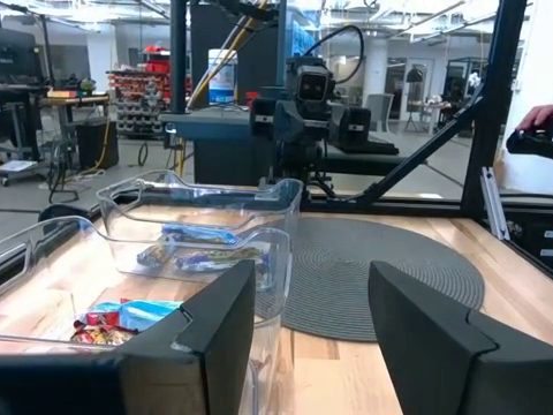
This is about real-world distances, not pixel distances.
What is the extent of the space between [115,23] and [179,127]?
4391mm

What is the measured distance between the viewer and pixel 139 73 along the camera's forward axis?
15.534 feet

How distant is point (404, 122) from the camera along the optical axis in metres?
4.28

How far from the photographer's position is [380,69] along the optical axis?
4259mm

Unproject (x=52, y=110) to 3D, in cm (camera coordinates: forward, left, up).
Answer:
(406.3, 244.5, 106.1)

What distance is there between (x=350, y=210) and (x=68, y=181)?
145.65 inches

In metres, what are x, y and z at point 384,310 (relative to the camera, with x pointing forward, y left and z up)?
(0.093, -0.027, -0.026)

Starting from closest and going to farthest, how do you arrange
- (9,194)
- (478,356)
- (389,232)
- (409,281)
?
(478,356), (409,281), (389,232), (9,194)

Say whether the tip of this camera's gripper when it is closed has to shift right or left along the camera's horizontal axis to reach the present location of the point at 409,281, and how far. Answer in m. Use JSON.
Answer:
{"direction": "right", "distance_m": 0.021}

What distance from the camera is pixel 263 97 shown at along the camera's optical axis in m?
0.58

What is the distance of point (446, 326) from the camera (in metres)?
0.07

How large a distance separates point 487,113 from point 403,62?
3.94 metres

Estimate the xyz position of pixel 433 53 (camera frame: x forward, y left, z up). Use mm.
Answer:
(4177, -1770, 1729)

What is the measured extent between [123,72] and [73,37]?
700mm

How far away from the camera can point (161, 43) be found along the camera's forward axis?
185.93 inches

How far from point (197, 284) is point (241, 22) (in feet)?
3.69

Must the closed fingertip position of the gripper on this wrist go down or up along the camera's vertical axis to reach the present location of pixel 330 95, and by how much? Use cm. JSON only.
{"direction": "up", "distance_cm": 19.1}

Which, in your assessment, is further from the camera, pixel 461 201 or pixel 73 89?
pixel 73 89

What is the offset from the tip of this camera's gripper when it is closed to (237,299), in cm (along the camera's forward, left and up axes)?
(-2.9, 1.9, 0.0)

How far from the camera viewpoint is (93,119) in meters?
4.01

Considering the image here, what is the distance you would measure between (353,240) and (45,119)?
445.9 cm

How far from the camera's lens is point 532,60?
3654mm

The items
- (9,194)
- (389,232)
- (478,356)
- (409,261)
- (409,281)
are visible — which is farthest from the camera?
(9,194)

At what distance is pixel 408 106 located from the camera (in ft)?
13.88

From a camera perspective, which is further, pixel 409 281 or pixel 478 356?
pixel 409 281

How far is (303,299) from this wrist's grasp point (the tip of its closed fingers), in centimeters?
34.9
